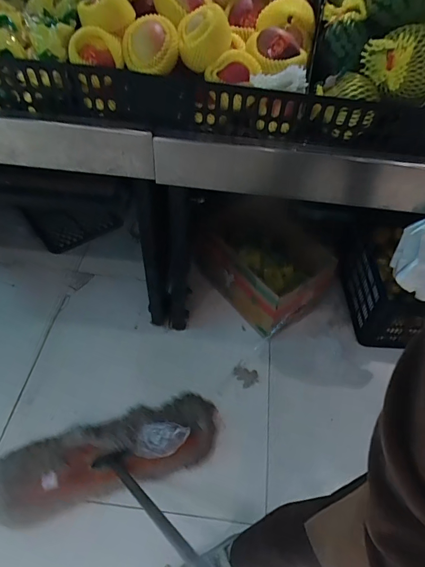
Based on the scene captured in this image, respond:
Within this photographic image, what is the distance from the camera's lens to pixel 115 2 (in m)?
0.789

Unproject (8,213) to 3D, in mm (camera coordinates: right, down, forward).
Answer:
(-891, -305, 1706)

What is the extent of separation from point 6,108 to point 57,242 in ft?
3.372

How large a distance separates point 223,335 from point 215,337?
0.115ft

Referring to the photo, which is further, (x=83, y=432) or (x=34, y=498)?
(x=83, y=432)

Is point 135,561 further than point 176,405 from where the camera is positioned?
No

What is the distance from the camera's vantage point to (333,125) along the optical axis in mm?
814

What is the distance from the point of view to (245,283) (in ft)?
4.742

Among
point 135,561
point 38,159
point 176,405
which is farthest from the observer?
point 176,405

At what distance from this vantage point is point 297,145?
84.8 centimetres

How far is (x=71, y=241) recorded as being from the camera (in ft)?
6.107

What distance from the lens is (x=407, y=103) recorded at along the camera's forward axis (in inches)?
31.08

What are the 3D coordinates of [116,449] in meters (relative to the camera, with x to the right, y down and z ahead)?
(-0.294, 0.506, 1.192)

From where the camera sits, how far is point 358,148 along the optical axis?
836mm

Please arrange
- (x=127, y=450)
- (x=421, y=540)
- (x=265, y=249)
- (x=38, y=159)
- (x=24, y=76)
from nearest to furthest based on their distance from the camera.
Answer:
(x=421, y=540) → (x=24, y=76) → (x=38, y=159) → (x=127, y=450) → (x=265, y=249)

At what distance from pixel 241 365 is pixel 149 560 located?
64.7 centimetres

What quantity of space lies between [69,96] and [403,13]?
72.1 centimetres

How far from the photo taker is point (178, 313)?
5.085 feet

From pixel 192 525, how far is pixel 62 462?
424mm

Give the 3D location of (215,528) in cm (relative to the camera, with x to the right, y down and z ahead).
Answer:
(0.8, 70.0, 111.5)

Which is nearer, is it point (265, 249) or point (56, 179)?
point (56, 179)

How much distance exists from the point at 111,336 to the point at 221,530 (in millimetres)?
787

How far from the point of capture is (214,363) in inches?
61.82
